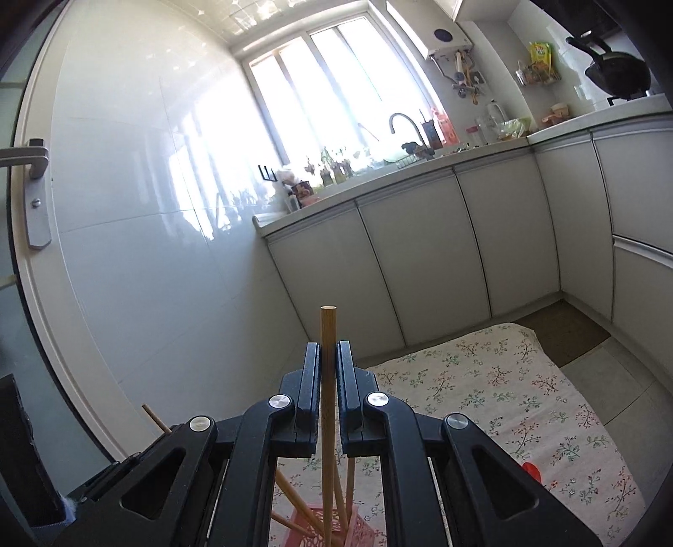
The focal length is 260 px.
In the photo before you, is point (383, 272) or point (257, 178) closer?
point (383, 272)

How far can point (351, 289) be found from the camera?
41.25 inches

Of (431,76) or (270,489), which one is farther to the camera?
(431,76)

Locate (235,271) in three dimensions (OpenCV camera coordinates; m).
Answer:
(-0.306, -0.041, 0.811)

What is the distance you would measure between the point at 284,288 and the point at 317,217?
33.6 centimetres

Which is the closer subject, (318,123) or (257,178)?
(257,178)

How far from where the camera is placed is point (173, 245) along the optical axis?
22.69 inches

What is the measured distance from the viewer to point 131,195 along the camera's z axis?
46.1 centimetres

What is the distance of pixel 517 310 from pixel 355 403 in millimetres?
1199

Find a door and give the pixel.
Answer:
(38, 202)

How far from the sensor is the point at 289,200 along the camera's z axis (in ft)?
4.470

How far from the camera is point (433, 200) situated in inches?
34.65

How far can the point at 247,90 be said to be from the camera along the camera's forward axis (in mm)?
1350

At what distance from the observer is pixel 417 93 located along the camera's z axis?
4.224 feet

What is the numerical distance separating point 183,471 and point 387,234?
973mm

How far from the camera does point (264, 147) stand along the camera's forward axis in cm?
137.7

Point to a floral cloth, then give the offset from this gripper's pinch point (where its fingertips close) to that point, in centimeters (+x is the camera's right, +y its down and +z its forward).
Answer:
(504, 399), offset (31.3, 16.9, 21.9)

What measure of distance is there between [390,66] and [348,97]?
0.404 metres

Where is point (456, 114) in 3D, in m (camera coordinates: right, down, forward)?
(0.771, -1.023, 1.170)
